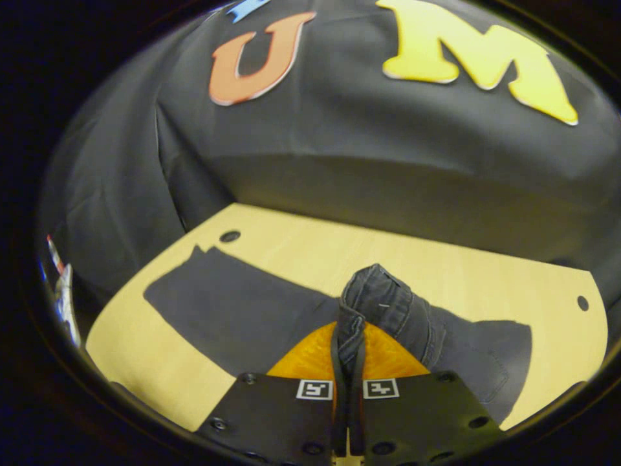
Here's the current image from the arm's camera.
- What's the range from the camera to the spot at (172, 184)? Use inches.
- It's 19.5 in away.
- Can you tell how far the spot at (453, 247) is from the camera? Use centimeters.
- Roughly 34.7 cm.
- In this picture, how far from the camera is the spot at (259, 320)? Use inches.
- Estimated at 10.4 in.
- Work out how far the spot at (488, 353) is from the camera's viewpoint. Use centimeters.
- Roughly 14.4 cm from the viewpoint.
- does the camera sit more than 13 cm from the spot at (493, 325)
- Yes.
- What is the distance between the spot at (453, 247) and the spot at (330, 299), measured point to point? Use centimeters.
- I'd say 27.8 cm.
